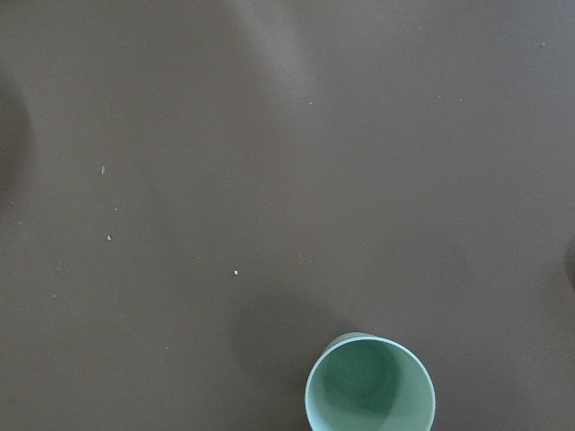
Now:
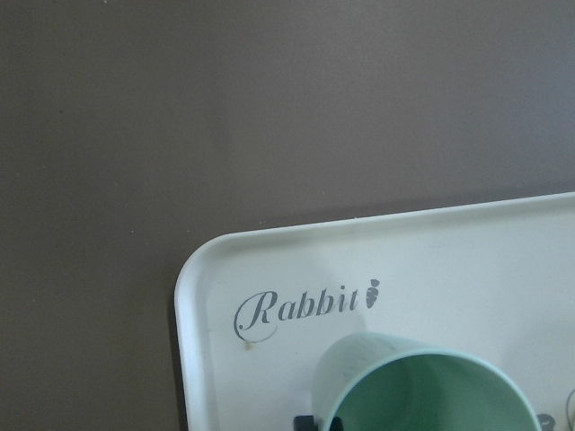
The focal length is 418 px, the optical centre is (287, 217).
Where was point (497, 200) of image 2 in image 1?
out of view
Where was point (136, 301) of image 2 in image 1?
[553, 292]
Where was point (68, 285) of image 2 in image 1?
[505, 292]
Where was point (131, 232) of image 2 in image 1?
[533, 246]
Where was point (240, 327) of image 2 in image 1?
out of view
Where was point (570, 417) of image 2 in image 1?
out of view
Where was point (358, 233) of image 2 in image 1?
out of view
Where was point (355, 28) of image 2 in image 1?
out of view
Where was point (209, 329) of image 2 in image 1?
out of view
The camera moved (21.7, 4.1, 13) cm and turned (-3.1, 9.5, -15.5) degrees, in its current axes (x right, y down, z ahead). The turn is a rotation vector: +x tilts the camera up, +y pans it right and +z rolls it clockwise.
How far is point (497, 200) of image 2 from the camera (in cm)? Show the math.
In image 1: out of view, so can't triangulate
Depth ≈ 26.5 cm
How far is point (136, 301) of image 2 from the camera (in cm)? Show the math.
In image 1: (553, 292)
Lens distortion: small
Without the rotation = (553, 292) rotated by (3.1, -9.5, 15.5) degrees = (439, 317)
Disparity in x = 439 - 136 = 303 px
Pixels from centre = 439 - 287 = 152 px
Depth = (focal length × move right - pixels from centre × move ahead) / disparity = (418 × 21.7 - 152 × 13) / 303 = (9070.6 - 1976) / 303 = 7094.6 / 303 = 23.4 cm
